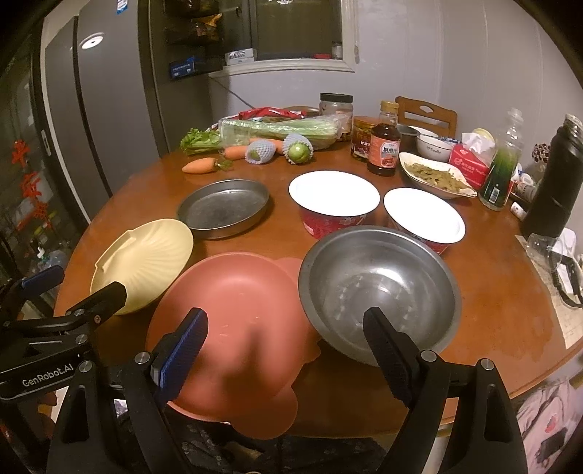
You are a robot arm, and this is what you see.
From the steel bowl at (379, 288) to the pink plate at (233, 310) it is 14.7 centimetres.
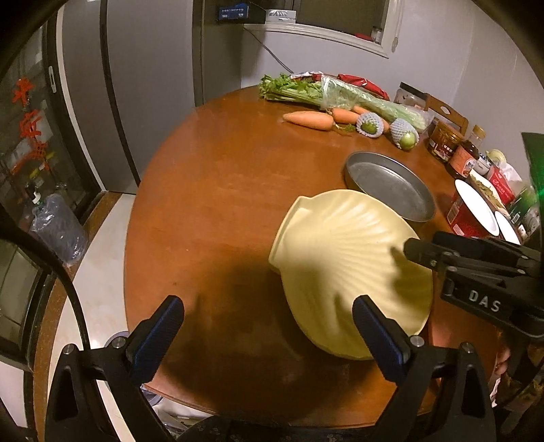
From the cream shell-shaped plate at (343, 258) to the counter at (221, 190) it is 14.1 centimetres.
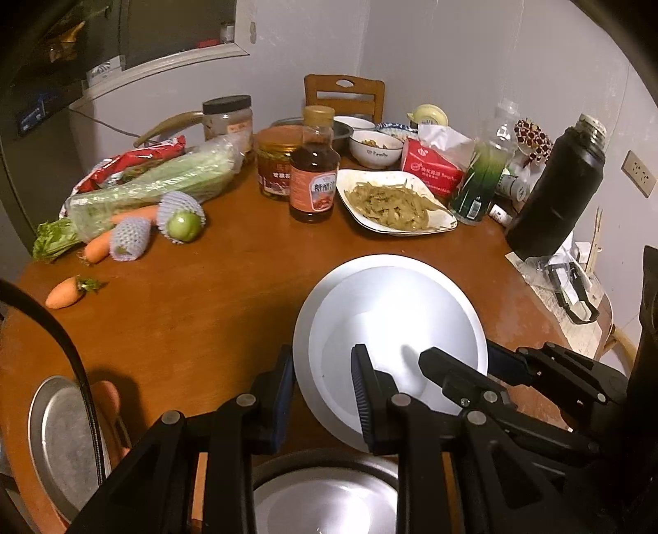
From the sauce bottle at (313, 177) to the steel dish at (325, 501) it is 30.6 centimetres.
